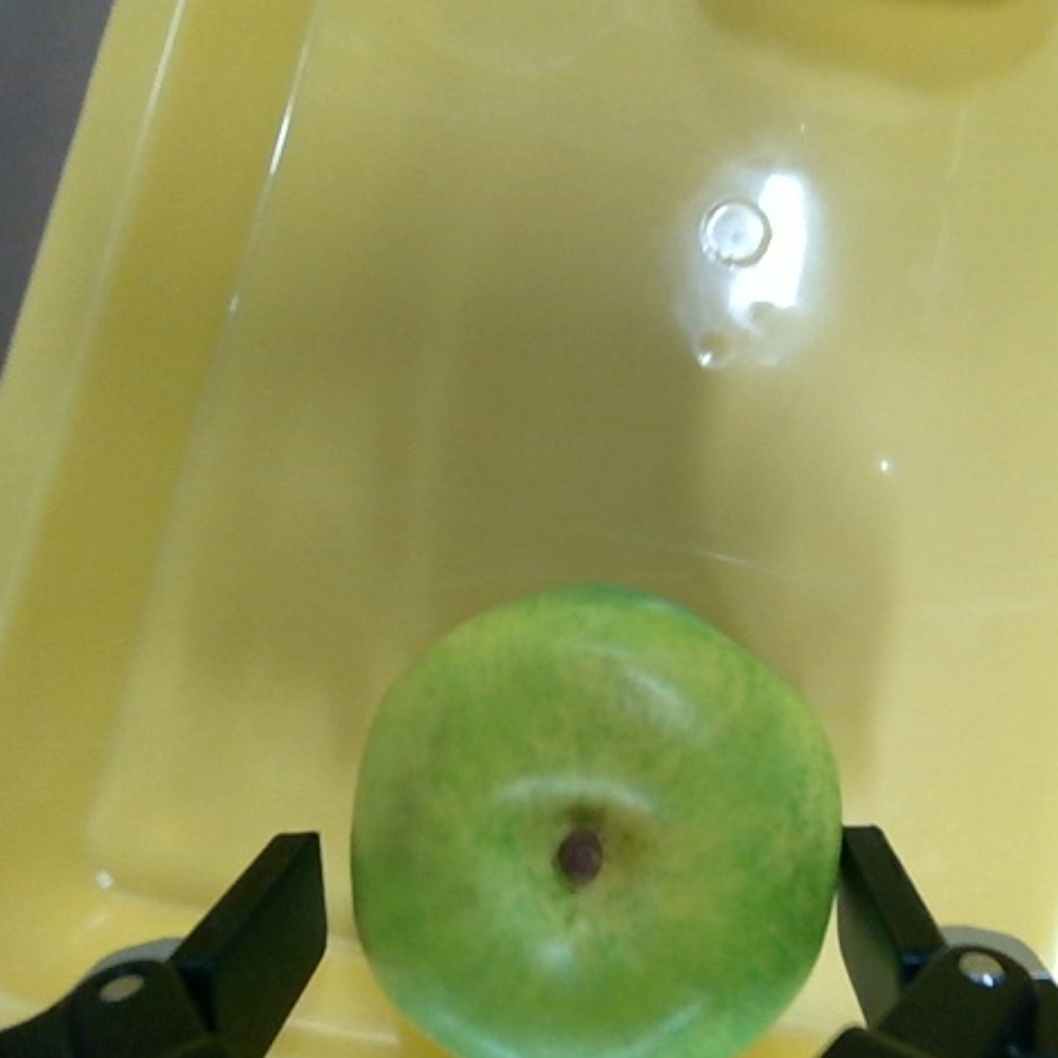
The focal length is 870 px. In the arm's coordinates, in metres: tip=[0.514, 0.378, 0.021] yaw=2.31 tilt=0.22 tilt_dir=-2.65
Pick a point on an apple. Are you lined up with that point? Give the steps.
Apple: pixel (599, 811)
Where the gripper would land: (580, 845)
Offset right in the picture: about 0.003 m
Offset up in the picture: about 0.016 m
Picture right, in the arm's axes = (cos(yaw), sin(yaw)) = (cos(2.31), sin(2.31)) = (-0.674, 0.739)
Picture up, in the arm's axes = (-sin(yaw), cos(yaw)) = (-0.739, -0.674)
Move = offset right * picture right + offset up * picture up = 0.003 * (-0.674, 0.739) + 0.016 * (-0.739, -0.674) = (-0.014, -0.009) m
New position = tip + move = (0.514, 0.378) + (-0.014, -0.009) = (0.500, 0.369) m
Distance to move = sqrt((-0.014)^2 + (-0.009)^2) = 0.017 m
Lined up (within 0.02 m)? 0.017 < 0.02, so yes
